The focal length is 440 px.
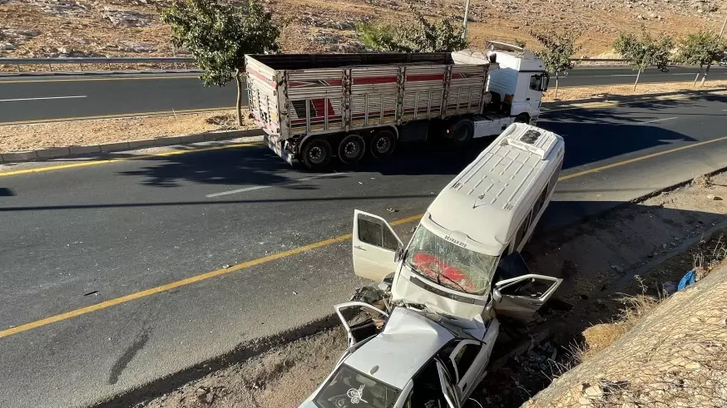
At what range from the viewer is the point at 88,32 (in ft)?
103

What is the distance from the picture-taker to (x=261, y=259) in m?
8.80

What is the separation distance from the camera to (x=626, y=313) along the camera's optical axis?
7156 millimetres

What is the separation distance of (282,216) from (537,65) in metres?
11.3

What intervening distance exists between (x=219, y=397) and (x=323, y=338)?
1704mm

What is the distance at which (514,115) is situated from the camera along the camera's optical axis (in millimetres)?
16198

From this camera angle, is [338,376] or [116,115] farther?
[116,115]

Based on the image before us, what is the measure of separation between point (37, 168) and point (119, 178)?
2.23 m

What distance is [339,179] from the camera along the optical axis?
1272cm

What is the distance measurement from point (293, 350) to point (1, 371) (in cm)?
375

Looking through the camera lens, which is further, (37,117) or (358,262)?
(37,117)

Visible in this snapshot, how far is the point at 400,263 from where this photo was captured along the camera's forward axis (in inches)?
266

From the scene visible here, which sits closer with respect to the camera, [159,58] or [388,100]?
[388,100]

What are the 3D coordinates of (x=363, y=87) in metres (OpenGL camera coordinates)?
(0.06, 3.27, -12.73)

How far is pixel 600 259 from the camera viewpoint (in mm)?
9289

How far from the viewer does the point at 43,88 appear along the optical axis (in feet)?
68.7

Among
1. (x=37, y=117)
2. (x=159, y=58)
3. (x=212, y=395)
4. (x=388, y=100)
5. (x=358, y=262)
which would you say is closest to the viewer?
(x=212, y=395)

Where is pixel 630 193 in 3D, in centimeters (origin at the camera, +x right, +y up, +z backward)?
(794, 33, -1231)

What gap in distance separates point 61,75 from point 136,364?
22.5 metres

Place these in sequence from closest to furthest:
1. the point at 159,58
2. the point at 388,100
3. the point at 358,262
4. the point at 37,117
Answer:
the point at 358,262 → the point at 388,100 → the point at 37,117 → the point at 159,58

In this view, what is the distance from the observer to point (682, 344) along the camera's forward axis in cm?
413

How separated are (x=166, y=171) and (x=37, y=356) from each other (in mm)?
6819

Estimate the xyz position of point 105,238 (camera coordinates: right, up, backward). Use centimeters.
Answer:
(-507, -70, -941)
